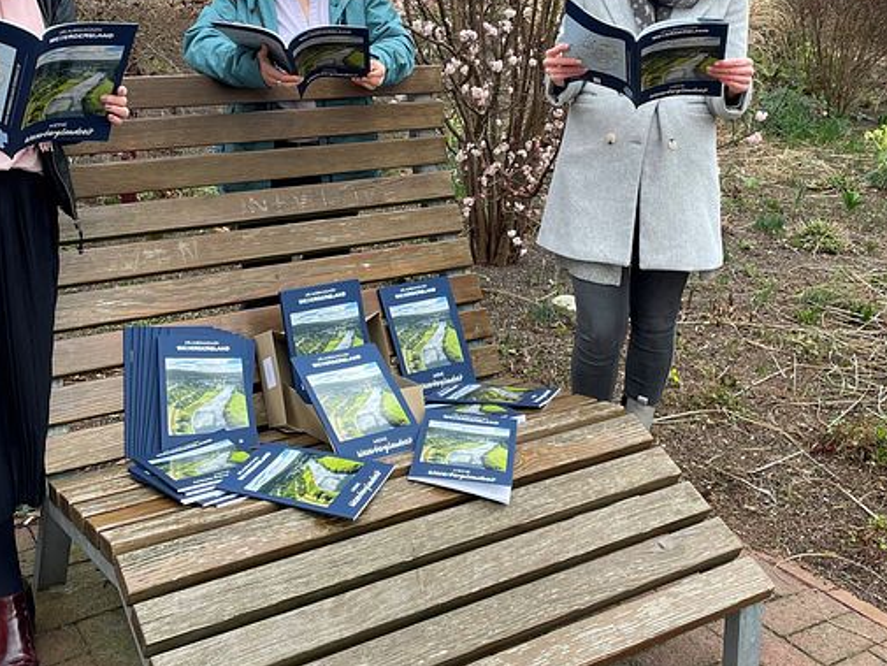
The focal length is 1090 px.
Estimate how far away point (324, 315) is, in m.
3.012
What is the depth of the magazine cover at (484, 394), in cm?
298.0
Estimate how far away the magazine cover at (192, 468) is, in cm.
249.4
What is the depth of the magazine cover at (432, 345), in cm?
314.8
